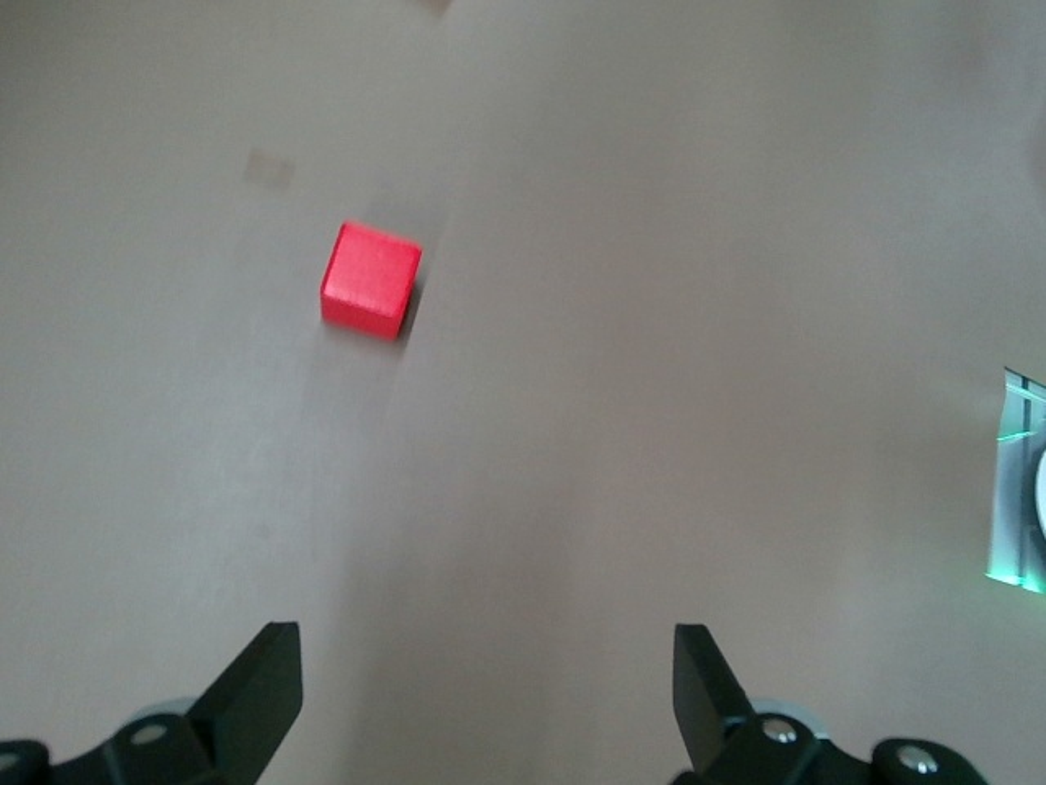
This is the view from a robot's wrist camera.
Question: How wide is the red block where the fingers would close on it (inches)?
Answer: 1.9 inches

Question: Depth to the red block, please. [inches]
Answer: 14.6 inches

